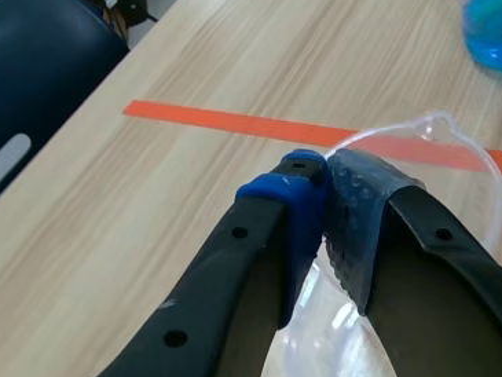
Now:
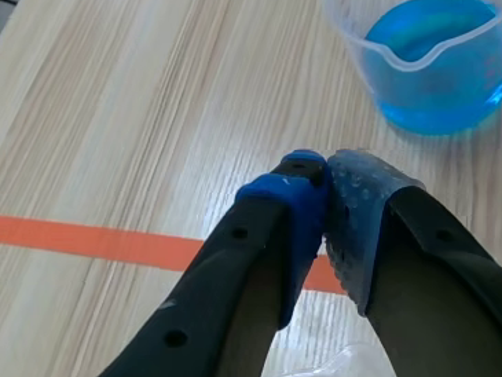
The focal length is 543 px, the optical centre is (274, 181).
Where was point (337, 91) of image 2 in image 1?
[439, 44]
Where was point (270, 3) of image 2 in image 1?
out of view
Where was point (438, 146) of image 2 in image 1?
out of view
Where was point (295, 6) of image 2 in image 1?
out of view
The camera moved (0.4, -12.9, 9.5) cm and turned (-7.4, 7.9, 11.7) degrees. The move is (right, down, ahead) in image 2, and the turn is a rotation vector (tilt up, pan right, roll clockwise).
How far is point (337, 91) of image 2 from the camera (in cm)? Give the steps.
In image 1: (439, 44)
Lens distortion: small
With the camera's turn undone = (439, 44) rotated by (7.4, -7.9, -11.7) degrees = (327, -52)
Parallax in y = -52 − 91 = -143 px
Pixels from centre = -52 − 181 = -233 px
Depth = (focal length × move down − pixels from centre × move ahead) / parallax = (543 × (-12.9) − (-233) × 9.5) / (-143) = (-7004.7 − (-2213.5)) / (-143) = -4791.2 / (-143) = 33.5 cm
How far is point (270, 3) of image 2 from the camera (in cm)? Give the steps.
In image 1: out of view, so can't triangulate
Depth by eye ≈ 39.0 cm
